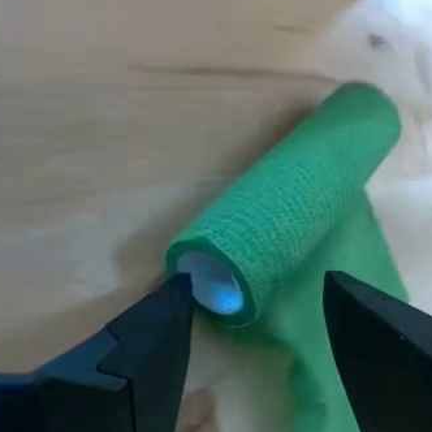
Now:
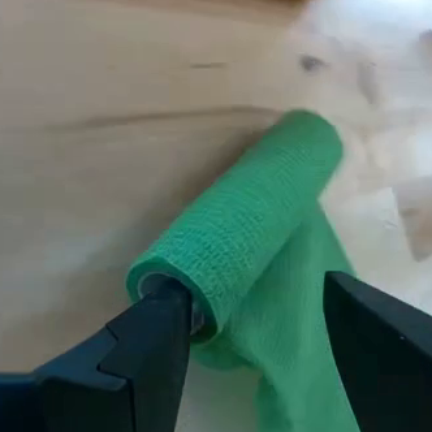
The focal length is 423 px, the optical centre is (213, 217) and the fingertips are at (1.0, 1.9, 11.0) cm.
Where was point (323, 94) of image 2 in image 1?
[384, 72]
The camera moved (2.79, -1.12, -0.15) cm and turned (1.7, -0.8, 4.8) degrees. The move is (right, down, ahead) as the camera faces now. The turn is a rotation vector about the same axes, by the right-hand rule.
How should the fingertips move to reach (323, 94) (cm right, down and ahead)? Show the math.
In image 1: (384, 72)
Lens distortion: small
Corrected for the turn = (384, 72) rotated by (-1.7, 0.8, -4.8) degrees = (377, 71)
Shift in x = 377 - 323 = 54 px
Pixels from centre = 377 - 213 = 164 px
Depth = (focal length × move right - pixels from centre × move ahead) / shift = (423 × 2.79 - 164 × (-0.15)) / 54 = (1180.17 - (-24.6)) / 54 = 1204.77 / 54 = 22.3 cm
Right of the camera = (x - centre x) × depth / focal length = (323 - 213) × 22.3 / 423 = 5.8 cm
Down from the camera = (y - centre y) × depth / focal length = (94 - 217) × 22.3 / 423 = -6.5 cm
Offset = (right, down, depth) - fingertips = (5.8, -6.5, 22.3) - (1.0, 1.9, 11.0) = (4.8, -8.4, 11.3) cm
If I closed now, would that point be between the fingertips? no
